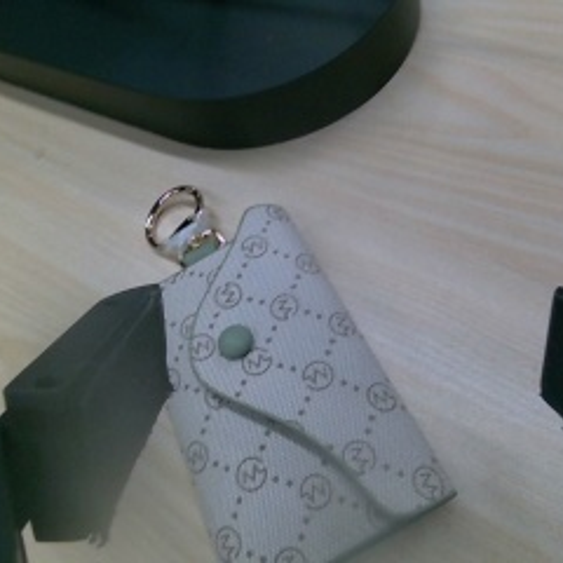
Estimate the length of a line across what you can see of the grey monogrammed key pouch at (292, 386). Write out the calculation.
Actual size ~ 6.0 cm
Edge pixels: (183, 449), (364, 345)
Size in the image = sqrt((364 - 183)**2 + (449 - 345)**2) = 209 px
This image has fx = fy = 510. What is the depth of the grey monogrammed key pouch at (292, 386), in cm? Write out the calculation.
Distance from the camera = focal length * actual size / size in the image = 510 * 6.0 / 209 = 14.6 cm
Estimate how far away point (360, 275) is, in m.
0.181
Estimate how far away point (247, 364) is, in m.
0.145
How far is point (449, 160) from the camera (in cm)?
19.5
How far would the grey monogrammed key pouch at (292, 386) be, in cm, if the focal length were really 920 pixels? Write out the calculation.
Distance from the camera = focal length * actual size / size in the image = 920 * 6.0 / 209 = 26.4 cm
